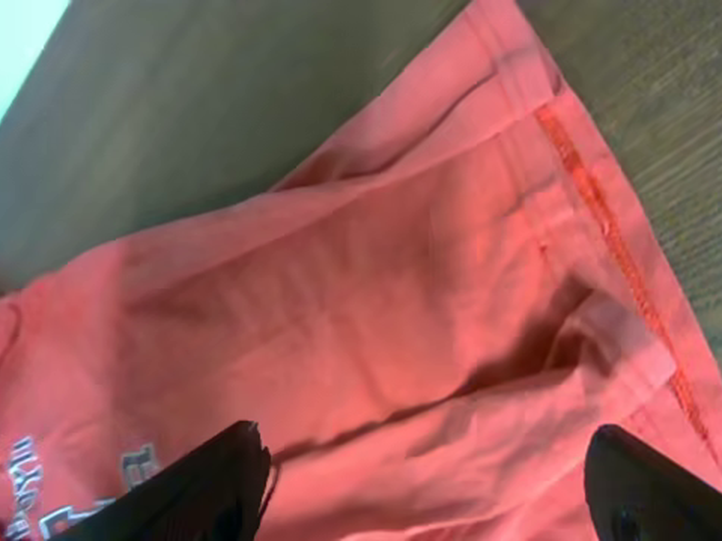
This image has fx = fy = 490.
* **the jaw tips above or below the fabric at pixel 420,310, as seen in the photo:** below
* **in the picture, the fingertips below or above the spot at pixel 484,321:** below
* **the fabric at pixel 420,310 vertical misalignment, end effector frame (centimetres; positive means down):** 4.7
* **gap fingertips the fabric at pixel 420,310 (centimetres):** 14.7
